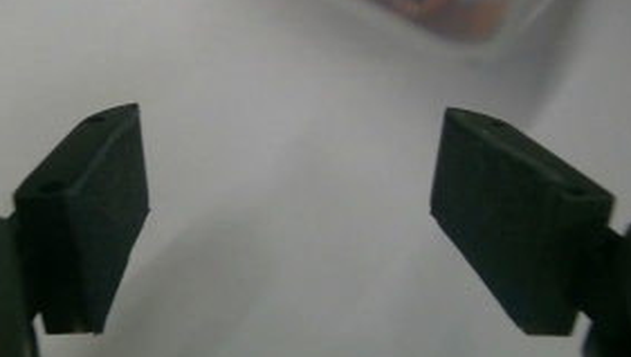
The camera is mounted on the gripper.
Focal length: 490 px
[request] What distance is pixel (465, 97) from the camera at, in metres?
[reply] Around 0.190 m.
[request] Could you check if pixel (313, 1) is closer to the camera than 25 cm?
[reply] Yep.
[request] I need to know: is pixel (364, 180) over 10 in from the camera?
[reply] Nope.
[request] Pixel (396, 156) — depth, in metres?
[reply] Around 0.168 m.
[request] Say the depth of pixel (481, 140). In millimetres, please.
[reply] Around 96 mm.
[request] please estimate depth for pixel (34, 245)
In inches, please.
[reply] Around 2.7 in.
